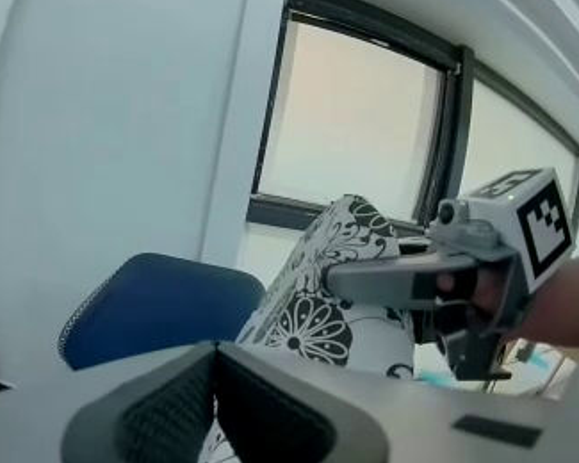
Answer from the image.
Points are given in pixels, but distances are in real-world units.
Q: distance between the spot at pixel (177,59) and the spot at pixel (166,305)?
=> 57.0 centimeters.
Estimate the real-world distance between the spot at pixel (145,113) and the spot at pixel (109,145).
=> 12.1 centimeters.
How far off is the spot at pixel (371,316) from whoever took this picture?
=> 20.4 centimeters.
Does the camera see the spot at pixel (166,305) at a greater distance than the spot at pixel (145,113)? Write 1 for yes and 0 for no.
=> 0
depth from camera for the spot at pixel (155,54)
=> 51.2 centimeters.
How far is the spot at pixel (177,59) from where the picture was taken?
=> 53.2 centimeters.
